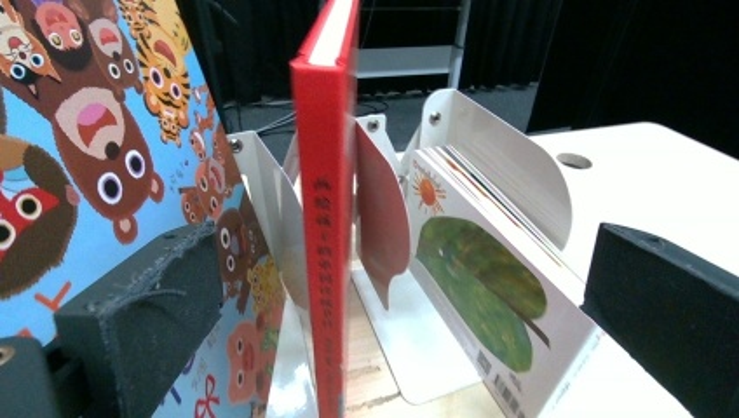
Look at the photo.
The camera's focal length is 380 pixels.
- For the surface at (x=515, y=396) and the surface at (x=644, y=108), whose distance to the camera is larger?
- The surface at (x=644, y=108).
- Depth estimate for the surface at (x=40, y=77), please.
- About 11.1cm.
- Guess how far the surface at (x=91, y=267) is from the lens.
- About 12.1cm.
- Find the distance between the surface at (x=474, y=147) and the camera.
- About 27.0cm.
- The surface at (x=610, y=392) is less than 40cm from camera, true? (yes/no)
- Yes.
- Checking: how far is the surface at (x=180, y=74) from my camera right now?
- About 19.0cm.
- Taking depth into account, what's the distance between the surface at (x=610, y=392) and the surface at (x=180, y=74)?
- About 35.3cm.
